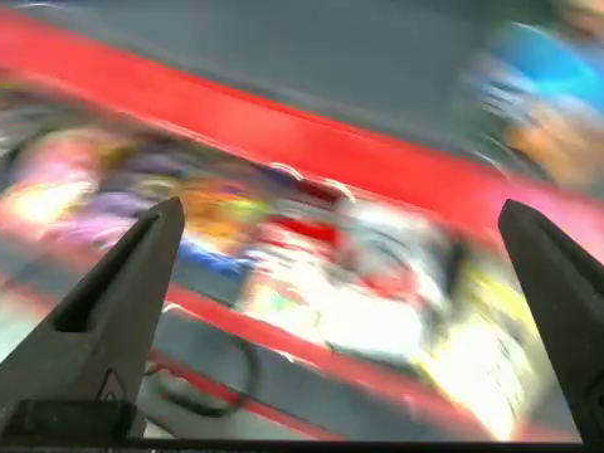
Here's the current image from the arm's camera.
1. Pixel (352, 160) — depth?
237 millimeters
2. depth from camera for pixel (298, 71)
256 millimeters
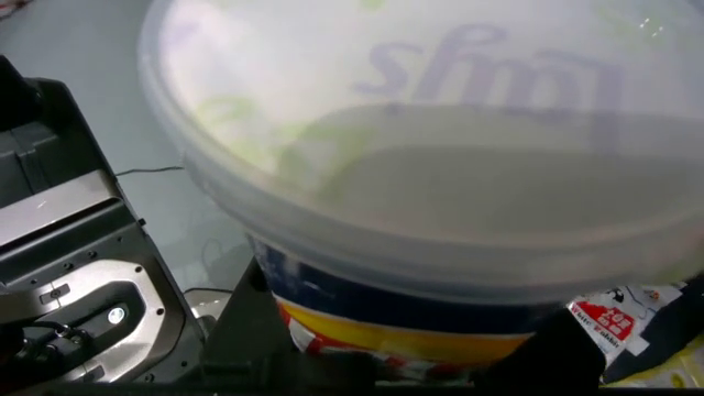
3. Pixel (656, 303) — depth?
613 millimeters
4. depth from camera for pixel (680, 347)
619 millimeters
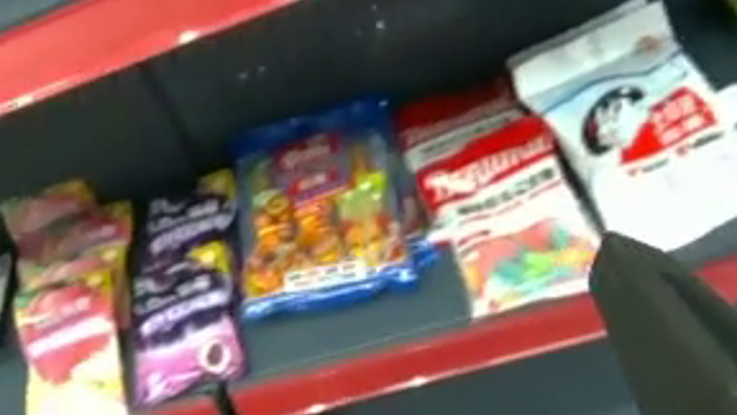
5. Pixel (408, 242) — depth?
792 millimeters
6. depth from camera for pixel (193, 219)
875 millimeters
